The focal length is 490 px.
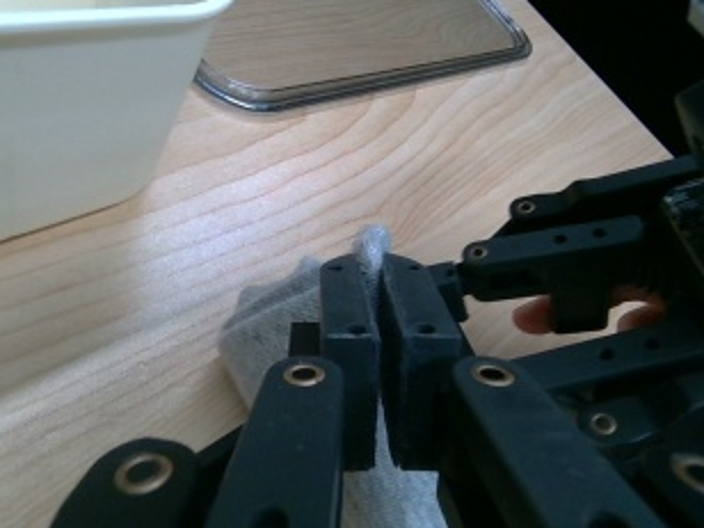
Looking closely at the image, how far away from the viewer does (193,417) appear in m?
0.135

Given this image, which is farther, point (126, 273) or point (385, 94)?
point (385, 94)

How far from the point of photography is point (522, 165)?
0.967 ft

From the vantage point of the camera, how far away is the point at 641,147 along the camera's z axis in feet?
1.320

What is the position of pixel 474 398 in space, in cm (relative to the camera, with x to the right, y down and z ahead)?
(1.6, 1.8, 6.5)

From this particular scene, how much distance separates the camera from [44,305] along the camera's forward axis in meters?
0.129

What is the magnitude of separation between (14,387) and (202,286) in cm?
5.8

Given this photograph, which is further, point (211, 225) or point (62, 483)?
point (211, 225)

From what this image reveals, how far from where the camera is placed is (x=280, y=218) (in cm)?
18.5

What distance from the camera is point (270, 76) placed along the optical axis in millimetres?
221

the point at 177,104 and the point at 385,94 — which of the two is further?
the point at 385,94

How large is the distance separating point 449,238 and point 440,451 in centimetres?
15.8

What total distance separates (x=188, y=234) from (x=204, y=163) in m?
0.033

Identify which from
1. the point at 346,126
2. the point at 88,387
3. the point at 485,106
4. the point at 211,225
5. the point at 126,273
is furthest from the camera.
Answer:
the point at 485,106

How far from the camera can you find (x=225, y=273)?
0.162 m

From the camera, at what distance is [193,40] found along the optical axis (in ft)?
0.355

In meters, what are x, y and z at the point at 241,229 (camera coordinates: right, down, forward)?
(-0.040, -0.012, 0.174)

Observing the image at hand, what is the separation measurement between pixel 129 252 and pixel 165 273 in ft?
0.042

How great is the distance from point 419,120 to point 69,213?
184 millimetres

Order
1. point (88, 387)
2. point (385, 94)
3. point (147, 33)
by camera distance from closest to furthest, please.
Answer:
point (147, 33)
point (88, 387)
point (385, 94)

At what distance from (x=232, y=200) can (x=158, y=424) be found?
0.083 meters

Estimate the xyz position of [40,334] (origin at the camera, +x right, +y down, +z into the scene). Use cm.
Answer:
(-8.3, 1.9, 12.5)

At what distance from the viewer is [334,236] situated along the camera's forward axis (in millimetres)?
194
